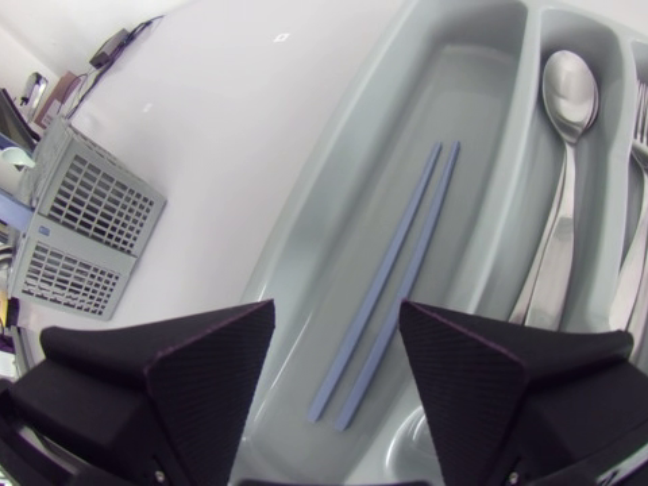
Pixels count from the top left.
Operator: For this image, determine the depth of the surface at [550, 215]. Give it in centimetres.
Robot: Around 12.8cm.
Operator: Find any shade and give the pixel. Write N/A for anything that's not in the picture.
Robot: N/A
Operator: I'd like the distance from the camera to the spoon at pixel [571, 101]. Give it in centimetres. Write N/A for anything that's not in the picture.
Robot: Around 12.6cm.
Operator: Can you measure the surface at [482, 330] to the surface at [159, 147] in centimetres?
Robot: Around 35.8cm.
